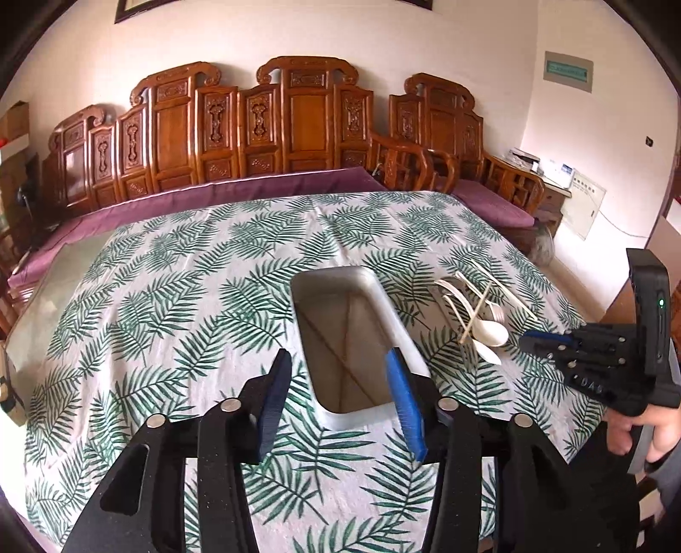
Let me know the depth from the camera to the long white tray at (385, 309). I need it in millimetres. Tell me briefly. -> Somewhere near 340 mm.
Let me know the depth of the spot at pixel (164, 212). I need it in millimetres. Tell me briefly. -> Somewhere near 861 mm.
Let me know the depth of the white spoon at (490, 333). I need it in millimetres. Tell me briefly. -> Somewhere near 356 mm.
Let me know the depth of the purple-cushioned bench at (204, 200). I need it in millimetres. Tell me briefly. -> Somewhere near 931 mm.
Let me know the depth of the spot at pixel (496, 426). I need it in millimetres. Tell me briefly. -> Somewhere near 73 mm.
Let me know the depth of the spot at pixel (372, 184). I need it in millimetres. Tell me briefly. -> Somewhere near 1109 mm.
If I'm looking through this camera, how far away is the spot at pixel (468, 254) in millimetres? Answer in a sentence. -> The camera is 540 mm from the spot at pixel (468, 254).
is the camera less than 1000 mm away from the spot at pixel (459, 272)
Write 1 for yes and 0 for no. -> 1
